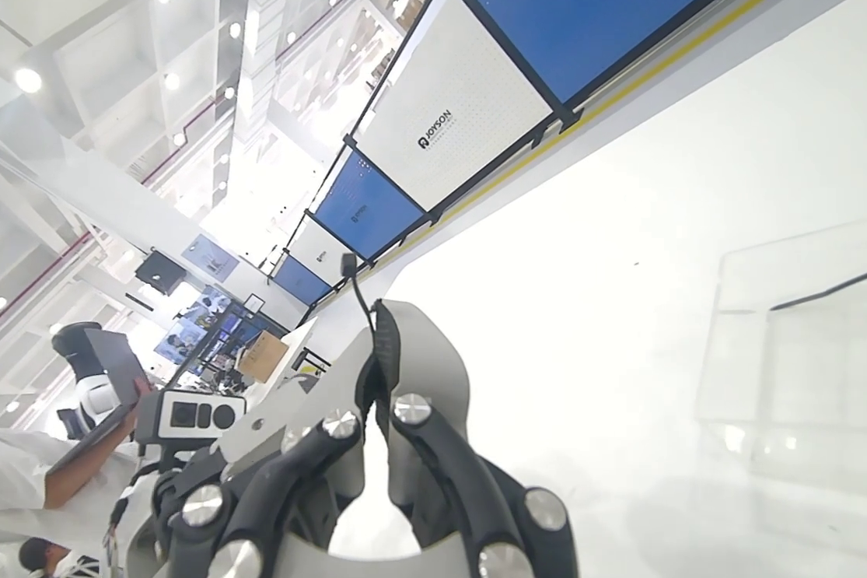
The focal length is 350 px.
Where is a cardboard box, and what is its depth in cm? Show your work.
Location: (262, 357)
Edge pixels: (250, 375), (274, 336)
Size in pixels = √((274 - 250)² + (375 - 336)²) = 46 px
True size ≈ 22.2 cm
Distance = focal length × true size / size in pixels = 350 × 22.2 / 46 = 168.9 cm
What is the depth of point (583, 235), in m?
0.34
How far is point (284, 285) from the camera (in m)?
5.03
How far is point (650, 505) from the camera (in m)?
0.17
